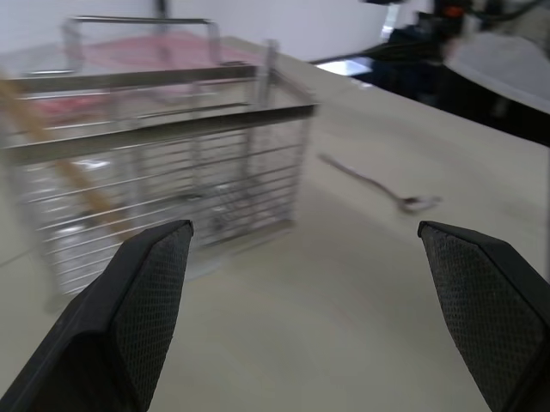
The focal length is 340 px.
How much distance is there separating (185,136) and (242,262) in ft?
0.45

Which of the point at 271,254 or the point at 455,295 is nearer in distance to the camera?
the point at 455,295

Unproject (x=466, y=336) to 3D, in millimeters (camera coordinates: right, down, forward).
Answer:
(45, 31, 79)

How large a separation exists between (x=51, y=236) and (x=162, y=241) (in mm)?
204

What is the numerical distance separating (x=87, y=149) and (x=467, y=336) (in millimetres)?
193

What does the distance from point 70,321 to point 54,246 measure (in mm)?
217

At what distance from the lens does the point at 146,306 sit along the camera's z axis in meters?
0.07

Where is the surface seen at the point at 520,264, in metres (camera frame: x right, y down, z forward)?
(0.051, 0.012, 0.069)

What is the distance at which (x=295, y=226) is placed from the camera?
35.4 centimetres

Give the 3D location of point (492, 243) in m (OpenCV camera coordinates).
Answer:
(0.049, 0.008, 0.076)

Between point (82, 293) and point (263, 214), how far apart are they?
11.64 inches

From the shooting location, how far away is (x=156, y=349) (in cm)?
7.2

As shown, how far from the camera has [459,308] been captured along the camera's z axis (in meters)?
0.08

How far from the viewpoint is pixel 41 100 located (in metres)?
0.22

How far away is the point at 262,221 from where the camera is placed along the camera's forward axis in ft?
1.15

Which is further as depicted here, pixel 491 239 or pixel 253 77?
pixel 253 77

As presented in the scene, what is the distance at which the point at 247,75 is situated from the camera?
0.29 m

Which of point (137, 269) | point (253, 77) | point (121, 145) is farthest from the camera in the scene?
point (253, 77)

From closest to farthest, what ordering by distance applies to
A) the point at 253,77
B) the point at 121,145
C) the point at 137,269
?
1. the point at 137,269
2. the point at 121,145
3. the point at 253,77

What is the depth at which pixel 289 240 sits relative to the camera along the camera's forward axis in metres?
0.34

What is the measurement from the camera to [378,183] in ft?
1.42

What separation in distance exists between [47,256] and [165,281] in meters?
0.20

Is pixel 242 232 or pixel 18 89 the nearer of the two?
pixel 18 89
